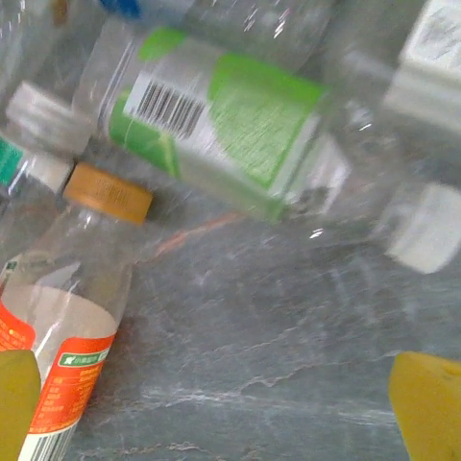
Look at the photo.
Someone wants to drag the green-labelled bottle located at column 229, row 126 to the orange-labelled bottle located at column 60, row 356. Do they drag it right or left in the picture?
left
Tell me whether the orange-labelled bottle located at column 60, row 356 needs to go down or up in the image to reach the green-labelled bottle located at column 229, row 126.
up
